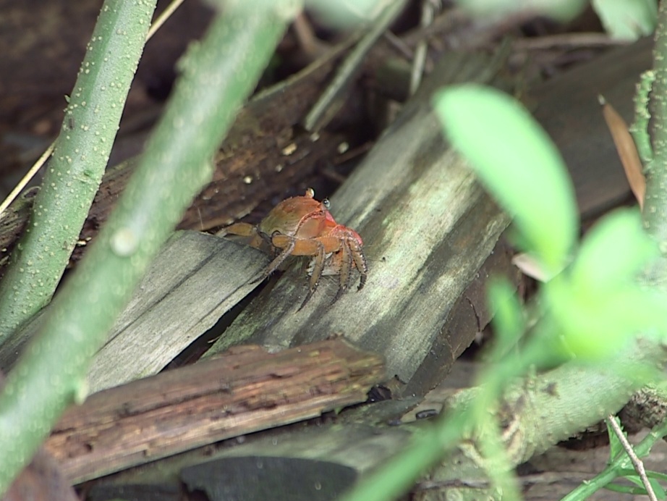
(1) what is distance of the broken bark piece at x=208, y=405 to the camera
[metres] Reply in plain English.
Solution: I'd estimate 0.478 metres.
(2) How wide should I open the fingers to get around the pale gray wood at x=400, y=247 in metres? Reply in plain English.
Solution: The pale gray wood at x=400, y=247: about 0.073 metres.
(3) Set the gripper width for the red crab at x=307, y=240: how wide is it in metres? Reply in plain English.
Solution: It's about 0.052 metres across.
